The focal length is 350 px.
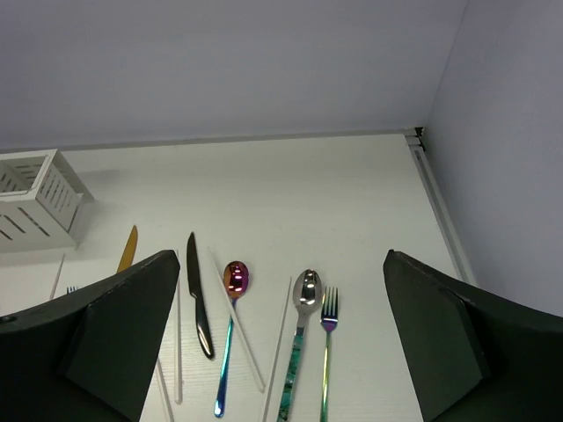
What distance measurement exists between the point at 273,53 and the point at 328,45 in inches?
3.95

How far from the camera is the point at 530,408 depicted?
6.4cm

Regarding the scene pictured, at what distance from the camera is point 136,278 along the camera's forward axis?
0.110 meters

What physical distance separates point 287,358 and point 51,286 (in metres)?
0.388

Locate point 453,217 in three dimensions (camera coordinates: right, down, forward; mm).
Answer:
(313, 14, 616)

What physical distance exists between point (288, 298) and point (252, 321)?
6.2 centimetres

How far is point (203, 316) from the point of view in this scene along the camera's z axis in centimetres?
49.6

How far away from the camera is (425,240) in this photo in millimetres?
562

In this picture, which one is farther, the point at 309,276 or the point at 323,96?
the point at 323,96

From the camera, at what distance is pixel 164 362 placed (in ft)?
1.519

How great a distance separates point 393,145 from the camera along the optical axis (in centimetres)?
70.7

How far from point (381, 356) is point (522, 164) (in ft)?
1.029

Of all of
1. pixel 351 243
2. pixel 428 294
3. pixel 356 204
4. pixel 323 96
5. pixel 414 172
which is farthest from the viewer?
pixel 323 96

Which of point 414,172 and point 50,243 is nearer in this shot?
point 50,243

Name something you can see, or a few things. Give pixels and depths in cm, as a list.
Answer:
- silver spoon (303, 321): 48.6 cm
- raised edge strip (435, 207): 61.4 cm

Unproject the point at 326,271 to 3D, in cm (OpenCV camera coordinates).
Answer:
(7.5, 9.5, 53.7)

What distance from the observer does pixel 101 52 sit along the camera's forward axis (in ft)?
2.029

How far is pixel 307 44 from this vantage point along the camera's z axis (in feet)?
2.016
